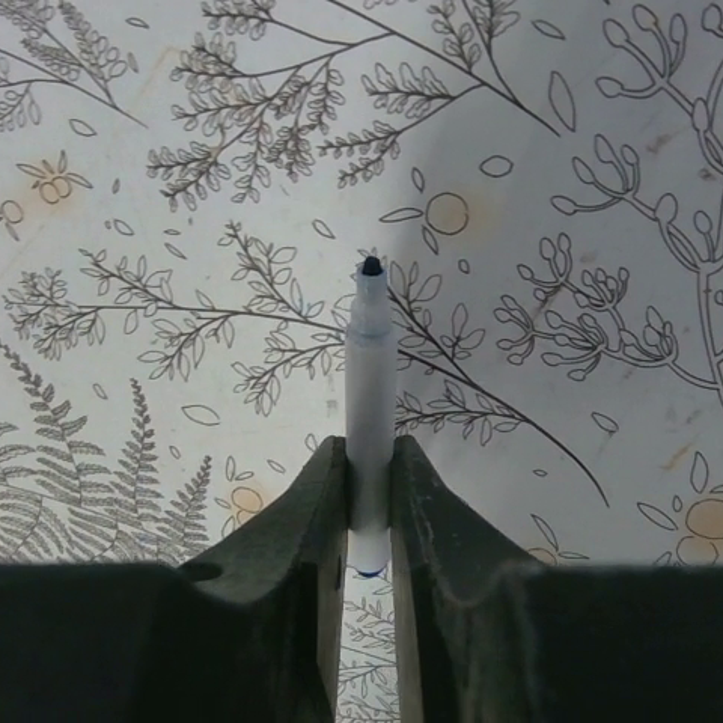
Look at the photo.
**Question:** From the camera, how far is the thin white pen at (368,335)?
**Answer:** 11.7 centimetres

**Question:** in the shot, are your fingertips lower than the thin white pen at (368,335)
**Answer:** yes

